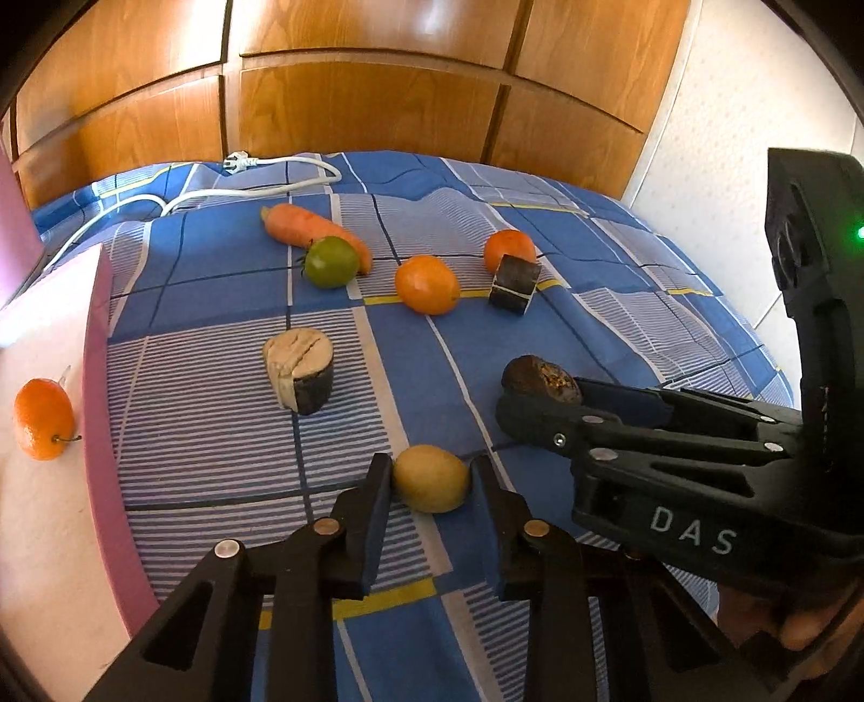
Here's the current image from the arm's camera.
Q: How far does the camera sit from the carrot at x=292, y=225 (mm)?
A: The z-distance from the camera to the carrot at x=292, y=225 is 205 mm.
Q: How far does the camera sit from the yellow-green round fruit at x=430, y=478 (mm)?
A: The z-distance from the camera to the yellow-green round fruit at x=430, y=478 is 110 mm.
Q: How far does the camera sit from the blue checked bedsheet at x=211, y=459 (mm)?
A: The z-distance from the camera to the blue checked bedsheet at x=211, y=459 is 113 mm.
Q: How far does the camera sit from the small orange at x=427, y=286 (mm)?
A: The z-distance from the camera to the small orange at x=427, y=286 is 178 mm.
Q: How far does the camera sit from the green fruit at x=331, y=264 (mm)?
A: The z-distance from the camera to the green fruit at x=331, y=264 is 181 mm.
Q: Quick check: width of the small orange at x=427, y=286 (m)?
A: For the small orange at x=427, y=286, the width is 0.038 m.
